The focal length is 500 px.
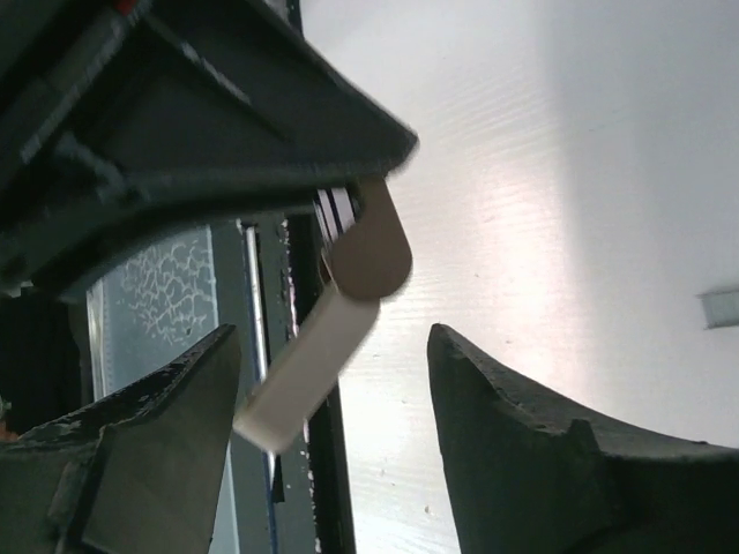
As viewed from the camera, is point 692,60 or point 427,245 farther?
point 427,245

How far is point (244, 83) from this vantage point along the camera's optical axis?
134 mm

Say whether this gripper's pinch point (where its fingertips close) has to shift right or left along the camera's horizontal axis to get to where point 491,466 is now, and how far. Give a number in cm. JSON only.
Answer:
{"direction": "right", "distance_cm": 3.4}

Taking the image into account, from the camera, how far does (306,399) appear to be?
0.138 meters

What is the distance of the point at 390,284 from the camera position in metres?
0.151

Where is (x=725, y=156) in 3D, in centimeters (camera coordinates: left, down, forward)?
(-13.0, -4.4, 18.8)

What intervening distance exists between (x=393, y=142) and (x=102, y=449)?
0.111 meters

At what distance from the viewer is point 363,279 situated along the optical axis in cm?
15.0

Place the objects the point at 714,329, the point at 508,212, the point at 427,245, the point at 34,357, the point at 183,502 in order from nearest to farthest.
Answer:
the point at 183,502 < the point at 714,329 < the point at 508,212 < the point at 427,245 < the point at 34,357

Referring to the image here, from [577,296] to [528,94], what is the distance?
98 mm

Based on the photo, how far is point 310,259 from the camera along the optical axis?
1.210 ft

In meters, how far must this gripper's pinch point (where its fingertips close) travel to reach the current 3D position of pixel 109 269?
0.082

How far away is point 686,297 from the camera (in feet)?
0.649

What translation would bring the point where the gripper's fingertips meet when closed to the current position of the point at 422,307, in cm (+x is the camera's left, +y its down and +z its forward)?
(-4.1, 0.1, 14.3)

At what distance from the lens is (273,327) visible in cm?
40.0

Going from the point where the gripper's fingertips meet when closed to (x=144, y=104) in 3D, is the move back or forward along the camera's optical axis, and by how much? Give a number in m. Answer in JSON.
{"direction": "back", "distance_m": 0.021}

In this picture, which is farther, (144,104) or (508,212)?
(508,212)

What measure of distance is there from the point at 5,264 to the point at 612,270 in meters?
0.217

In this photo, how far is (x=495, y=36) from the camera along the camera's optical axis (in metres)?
0.252

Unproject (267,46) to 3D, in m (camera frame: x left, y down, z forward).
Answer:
(0.029, -0.065, 0.137)

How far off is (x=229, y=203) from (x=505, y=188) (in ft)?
0.477

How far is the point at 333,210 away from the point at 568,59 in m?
0.144

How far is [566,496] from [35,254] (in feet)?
0.411

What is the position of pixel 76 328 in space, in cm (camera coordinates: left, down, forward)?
(60.3, 10.6, 97.9)

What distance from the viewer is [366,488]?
33.1cm

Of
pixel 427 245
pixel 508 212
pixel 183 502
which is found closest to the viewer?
pixel 183 502

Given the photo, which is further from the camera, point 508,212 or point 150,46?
point 508,212
